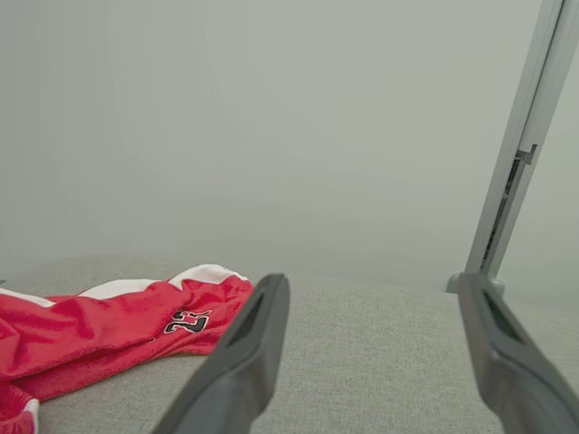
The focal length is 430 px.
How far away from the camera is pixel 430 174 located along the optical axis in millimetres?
713

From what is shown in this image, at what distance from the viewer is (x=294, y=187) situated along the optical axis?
768 millimetres

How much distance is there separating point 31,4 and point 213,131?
0.318 meters

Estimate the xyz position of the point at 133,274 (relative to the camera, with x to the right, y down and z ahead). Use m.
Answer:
(-0.151, 0.058, 0.457)

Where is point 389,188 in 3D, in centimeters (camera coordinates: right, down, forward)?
(17.4, -5.2, 73.6)

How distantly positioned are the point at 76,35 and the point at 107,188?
246 mm

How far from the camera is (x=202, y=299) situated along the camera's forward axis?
14.84 inches

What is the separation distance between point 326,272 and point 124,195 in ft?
1.256

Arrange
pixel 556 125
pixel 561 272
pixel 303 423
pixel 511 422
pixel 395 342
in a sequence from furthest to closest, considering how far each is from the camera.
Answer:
pixel 561 272
pixel 556 125
pixel 395 342
pixel 303 423
pixel 511 422

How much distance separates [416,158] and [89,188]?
0.576m

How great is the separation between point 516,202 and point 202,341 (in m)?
0.604

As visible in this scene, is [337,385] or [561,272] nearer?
[337,385]

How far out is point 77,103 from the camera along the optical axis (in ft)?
2.595

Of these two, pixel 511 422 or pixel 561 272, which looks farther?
pixel 561 272

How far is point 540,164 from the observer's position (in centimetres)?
66.7

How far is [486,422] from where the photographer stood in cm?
25.9

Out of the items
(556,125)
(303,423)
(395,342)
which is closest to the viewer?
(303,423)

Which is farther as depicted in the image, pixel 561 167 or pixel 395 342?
pixel 561 167

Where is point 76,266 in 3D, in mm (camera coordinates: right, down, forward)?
(-209, 51, 474)

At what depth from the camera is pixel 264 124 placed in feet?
2.433

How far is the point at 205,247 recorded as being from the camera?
84.0 centimetres

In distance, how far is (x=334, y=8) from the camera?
0.661 meters

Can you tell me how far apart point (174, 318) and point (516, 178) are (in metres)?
0.610
